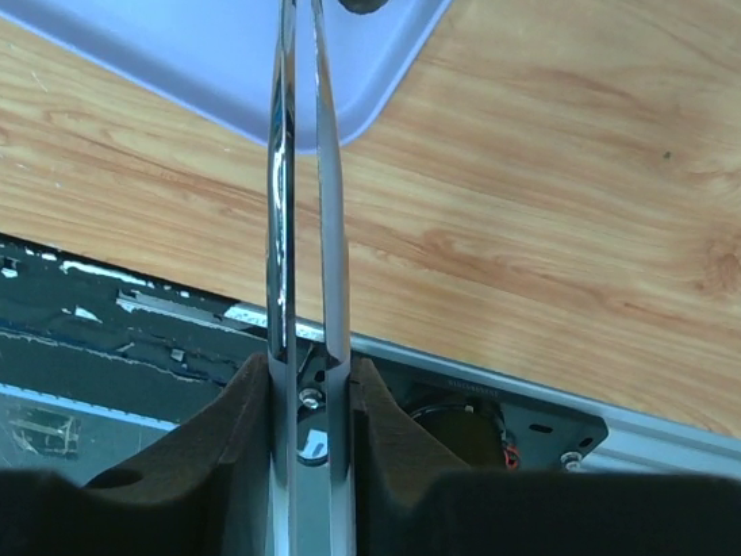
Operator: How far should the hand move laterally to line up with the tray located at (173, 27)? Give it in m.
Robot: Left 0.056 meters
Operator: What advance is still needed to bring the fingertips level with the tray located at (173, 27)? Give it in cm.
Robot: 13.5 centimeters
